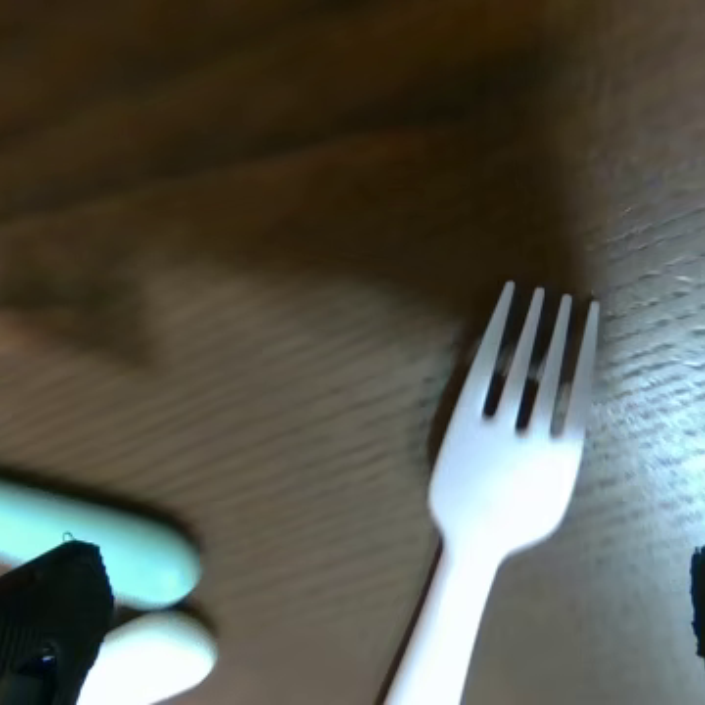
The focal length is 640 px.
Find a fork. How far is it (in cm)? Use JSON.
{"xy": [508, 467], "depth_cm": 11.6}
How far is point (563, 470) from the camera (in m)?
0.115
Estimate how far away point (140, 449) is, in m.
0.133
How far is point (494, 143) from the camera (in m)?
0.102
